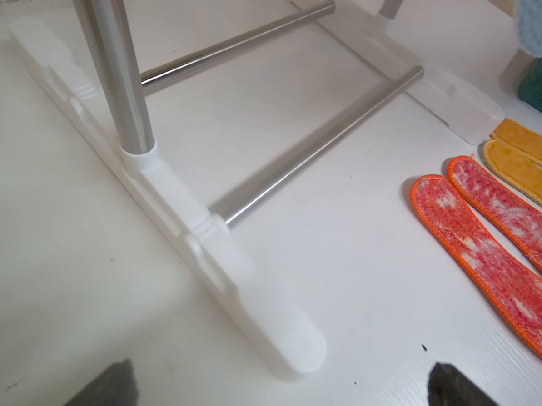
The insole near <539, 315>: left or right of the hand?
right
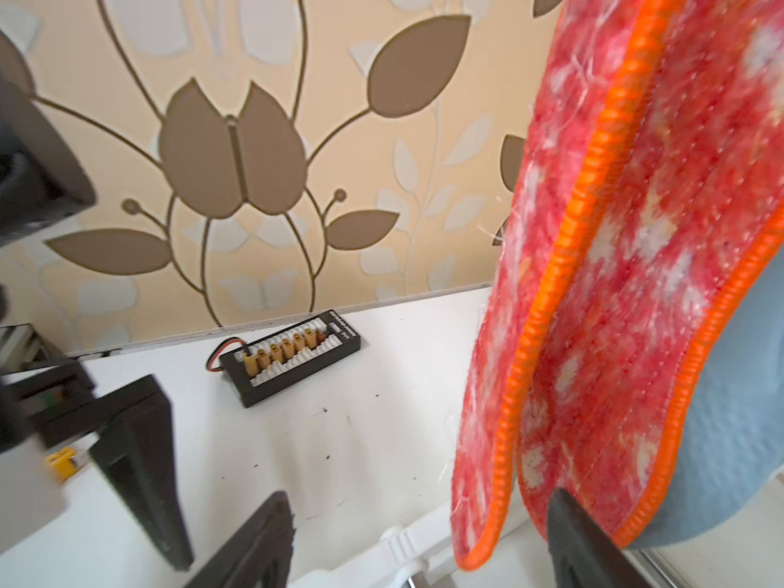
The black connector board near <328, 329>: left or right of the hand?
left
